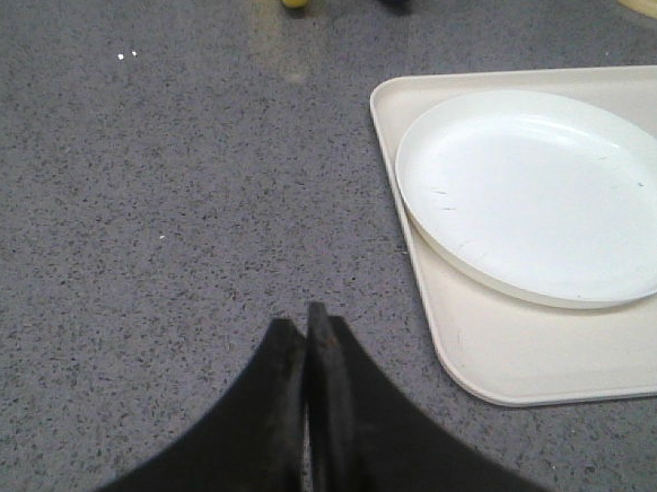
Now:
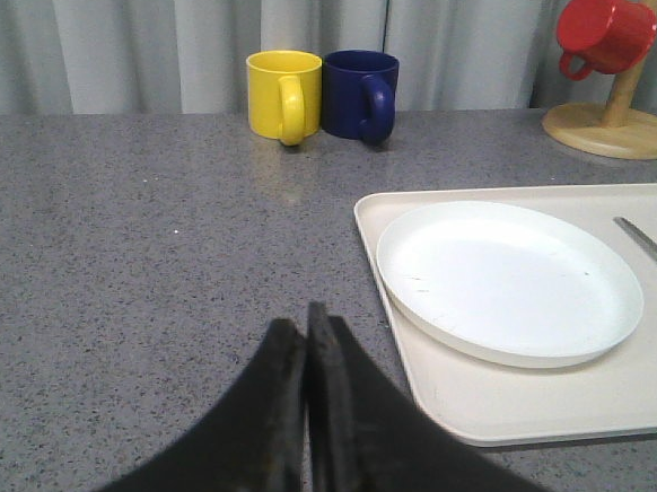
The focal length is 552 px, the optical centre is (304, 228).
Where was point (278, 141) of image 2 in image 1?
[278, 1]
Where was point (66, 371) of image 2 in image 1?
[39, 309]
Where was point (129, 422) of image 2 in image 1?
[113, 372]
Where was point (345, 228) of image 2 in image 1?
[359, 123]
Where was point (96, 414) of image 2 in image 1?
[76, 362]
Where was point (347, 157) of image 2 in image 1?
[361, 24]
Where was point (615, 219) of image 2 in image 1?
out of view
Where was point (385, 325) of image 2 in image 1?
[403, 251]
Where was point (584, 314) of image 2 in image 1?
[634, 237]
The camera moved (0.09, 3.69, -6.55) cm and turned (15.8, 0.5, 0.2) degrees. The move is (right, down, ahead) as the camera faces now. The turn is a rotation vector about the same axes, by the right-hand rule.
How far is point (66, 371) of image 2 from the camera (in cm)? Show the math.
In image 1: (39, 309)
Lens distortion: small
Corrected for the turn = (39, 309) rotated by (-15.8, -0.5, -0.2) degrees = (11, 477)
Parallax in y = 477 − 371 = 106 px
Pixels from centre = 477 − 228 = 249 px
Depth = (focal length × move down − pixels from centre × move ahead) ÷ parallax = (552 × 3.69 − 249 × (-6.55)) ÷ 106 = (2036.88 − (-1630.95)) ÷ 106 = 3667.83 ÷ 106 = 34.6 cm
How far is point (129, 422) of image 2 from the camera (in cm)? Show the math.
In image 1: (113, 372)
Lens distortion: small
Corrected for the turn = (113, 372) rotated by (-15.8, -0.5, -0.2) degrees = (85, 554)
Parallax in y = 554 − 422 = 132 px
Pixels from centre = 554 − 228 = 326 px
Depth = (focal length × move down − pixels from centre × move ahead) ÷ parallax = (552 × 3.69 − 326 × (-6.55)) ÷ 132 = (2036.88 − (-2135.3)) ÷ 132 = 4172.18 ÷ 132 = 31.6 cm
